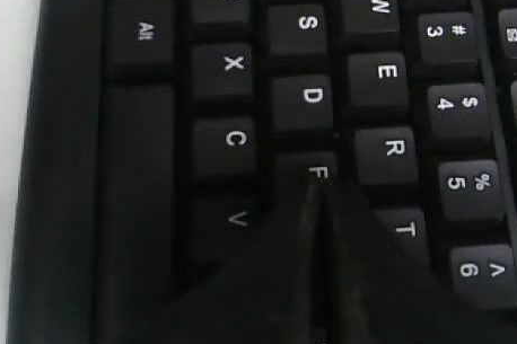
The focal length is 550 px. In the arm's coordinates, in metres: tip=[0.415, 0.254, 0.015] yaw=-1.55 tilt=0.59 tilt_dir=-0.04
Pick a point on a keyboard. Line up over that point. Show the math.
Keyboard: at (273, 16)
Going straight down, the gripper lands at: (318, 244)
Offset right in the picture: about -0.012 m
Offset up in the picture: about 0.055 m
Picture right, in the arm's axes = (cos(yaw), sin(yaw)) = (cos(-1.55), sin(-1.55)) = (0.021, -1.000)
Picture up, in the arm's axes = (-sin(yaw), cos(yaw)) = (1.000, 0.021)
Move = offset right * picture right + offset up * picture up = -0.012 * (0.021, -1.000) + 0.055 * (1.000, 0.021) = (0.055, 0.013) m
Target = tip + move = (0.415, 0.254) + (0.055, 0.013) = (0.470, 0.267) m
Length of the move = sqrt(0.055^2 + 0.013^2) = 0.057 m
Lined up before the move (within 0.02 m)? 0.057 >= 0.02, so no
